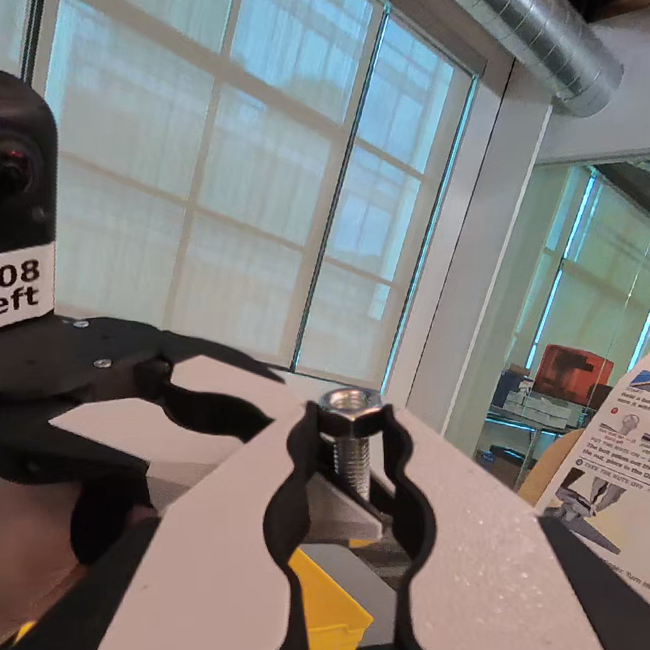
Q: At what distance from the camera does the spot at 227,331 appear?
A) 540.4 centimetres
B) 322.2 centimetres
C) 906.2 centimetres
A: B
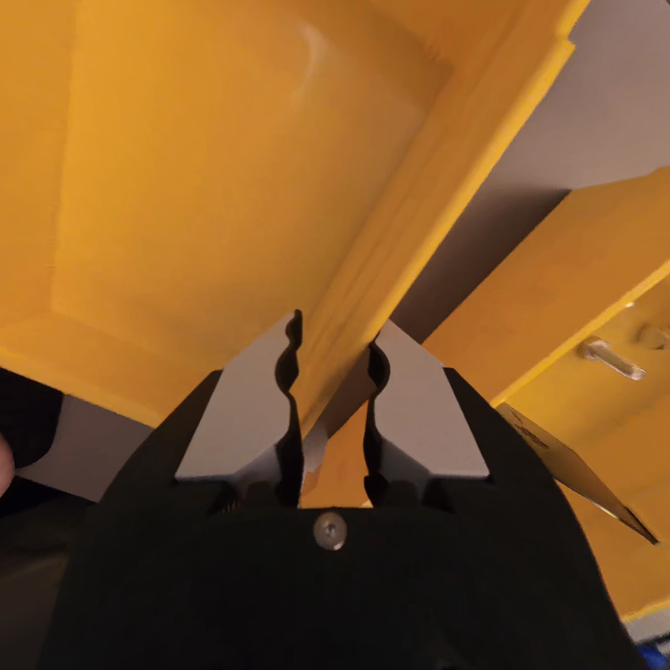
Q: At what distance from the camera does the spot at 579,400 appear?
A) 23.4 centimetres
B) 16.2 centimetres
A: A
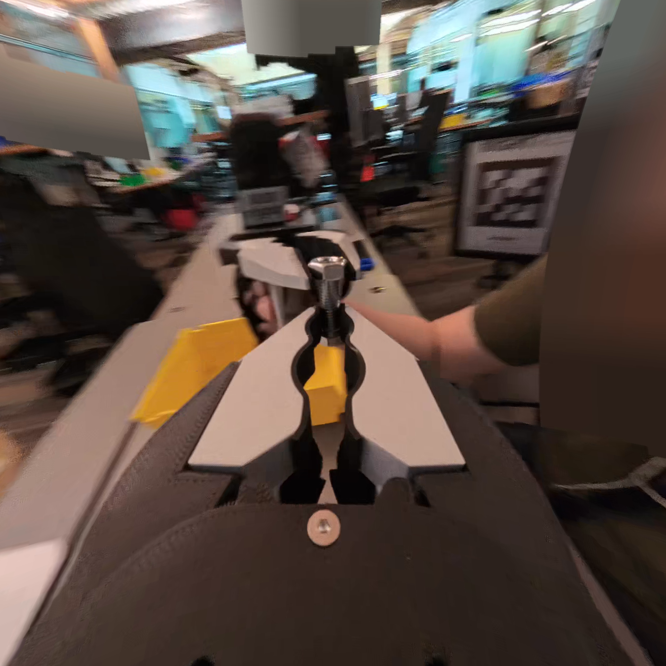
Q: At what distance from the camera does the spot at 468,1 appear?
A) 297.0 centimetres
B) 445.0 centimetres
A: B
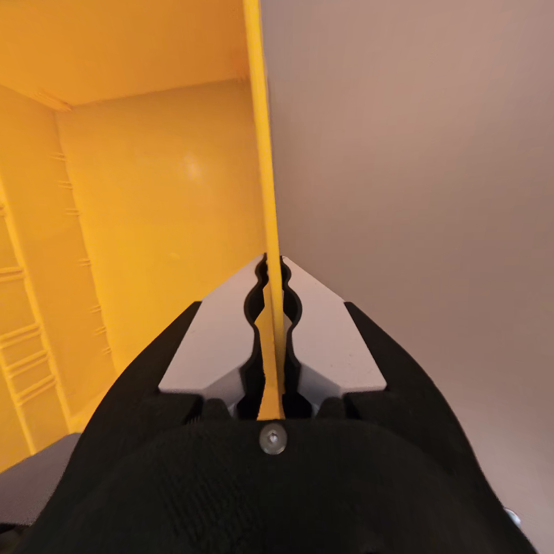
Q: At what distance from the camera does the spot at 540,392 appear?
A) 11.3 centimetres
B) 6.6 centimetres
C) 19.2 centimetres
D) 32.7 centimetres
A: C
